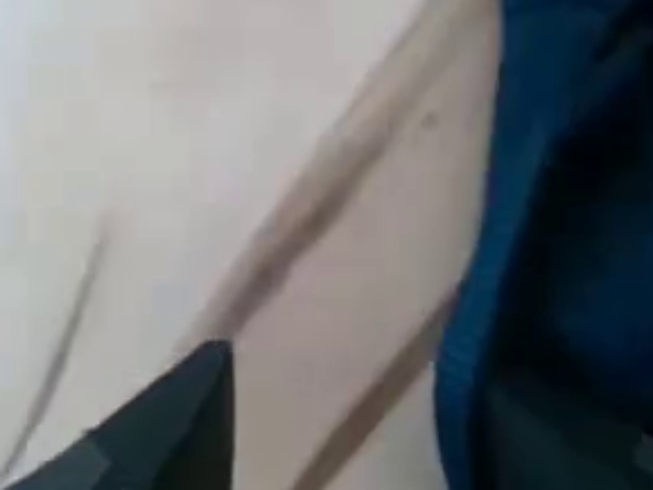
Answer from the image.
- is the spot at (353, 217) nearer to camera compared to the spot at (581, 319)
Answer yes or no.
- No.
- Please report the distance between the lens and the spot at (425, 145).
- Approx. 15.0cm.
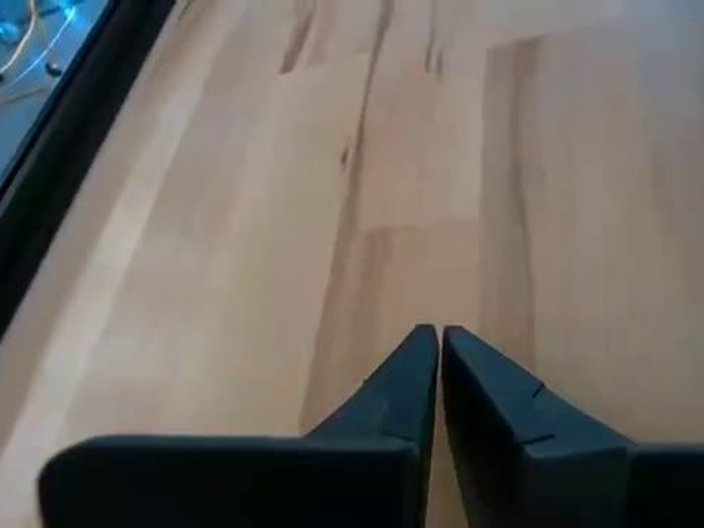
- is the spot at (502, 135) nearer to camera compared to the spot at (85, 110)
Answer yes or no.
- Yes.
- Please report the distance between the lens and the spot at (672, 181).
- Approx. 11.2cm.
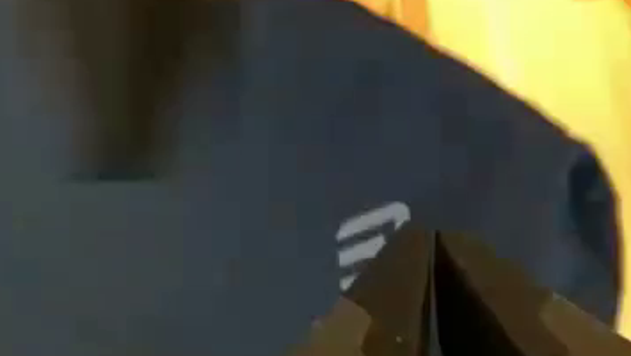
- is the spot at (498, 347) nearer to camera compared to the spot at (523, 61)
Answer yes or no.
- Yes.
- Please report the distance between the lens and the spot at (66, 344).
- Approx. 25.1cm.
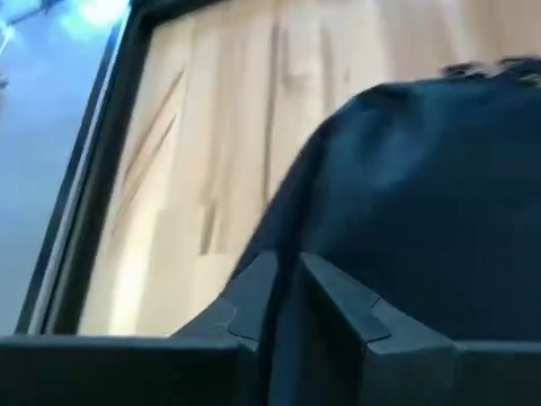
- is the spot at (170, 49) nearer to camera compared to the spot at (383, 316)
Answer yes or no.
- No.
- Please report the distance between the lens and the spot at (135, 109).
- Approx. 34.3cm.
